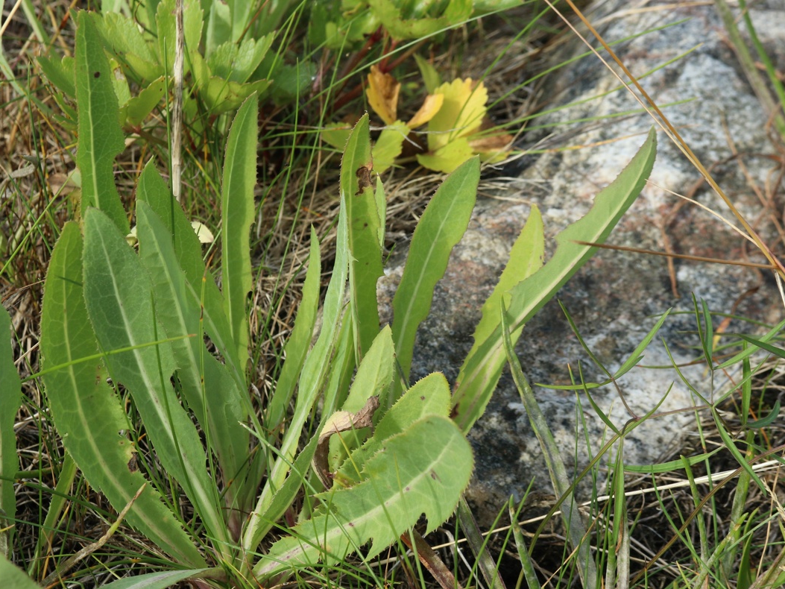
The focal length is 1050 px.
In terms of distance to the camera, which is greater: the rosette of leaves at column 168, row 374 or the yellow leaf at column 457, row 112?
the yellow leaf
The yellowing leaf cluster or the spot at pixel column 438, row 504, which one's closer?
the spot at pixel column 438, row 504
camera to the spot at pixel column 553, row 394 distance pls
50.7 centimeters
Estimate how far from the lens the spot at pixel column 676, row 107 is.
62.4 centimeters
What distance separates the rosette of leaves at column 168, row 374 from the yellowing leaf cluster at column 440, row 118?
24.7 centimeters
